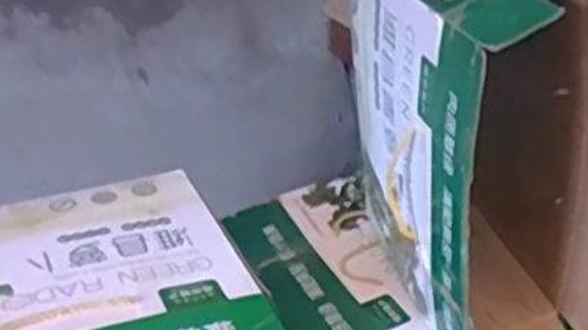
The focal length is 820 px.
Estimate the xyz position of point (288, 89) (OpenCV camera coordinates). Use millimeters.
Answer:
(-8, -128, 1403)

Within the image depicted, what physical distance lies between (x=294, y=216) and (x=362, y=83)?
0.26 metres

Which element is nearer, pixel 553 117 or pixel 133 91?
pixel 553 117

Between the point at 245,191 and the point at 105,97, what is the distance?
0.31m

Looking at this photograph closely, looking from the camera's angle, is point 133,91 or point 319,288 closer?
point 319,288

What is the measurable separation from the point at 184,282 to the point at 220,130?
65.4 centimetres

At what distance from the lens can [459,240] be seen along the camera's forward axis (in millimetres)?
689

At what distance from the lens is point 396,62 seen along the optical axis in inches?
29.97

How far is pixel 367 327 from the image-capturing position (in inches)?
34.50

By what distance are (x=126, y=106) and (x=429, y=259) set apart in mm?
727

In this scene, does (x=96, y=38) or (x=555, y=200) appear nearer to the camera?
(x=555, y=200)

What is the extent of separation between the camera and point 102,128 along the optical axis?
136.7cm

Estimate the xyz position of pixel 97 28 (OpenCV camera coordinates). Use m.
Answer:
(-0.277, -0.194, 1.211)

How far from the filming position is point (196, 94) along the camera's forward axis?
1354 millimetres

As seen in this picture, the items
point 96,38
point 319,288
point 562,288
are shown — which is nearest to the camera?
point 562,288

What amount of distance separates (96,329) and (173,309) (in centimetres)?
6.8

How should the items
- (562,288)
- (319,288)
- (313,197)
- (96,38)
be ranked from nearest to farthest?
(562,288)
(319,288)
(313,197)
(96,38)

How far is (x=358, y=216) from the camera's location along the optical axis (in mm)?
1053

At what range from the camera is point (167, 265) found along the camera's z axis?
804 millimetres

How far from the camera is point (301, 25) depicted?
4.570 feet

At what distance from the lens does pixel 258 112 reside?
4.622ft

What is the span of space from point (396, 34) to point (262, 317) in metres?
0.28

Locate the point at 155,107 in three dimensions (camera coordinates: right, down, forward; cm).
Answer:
(-22.2, -9.2, 136.5)
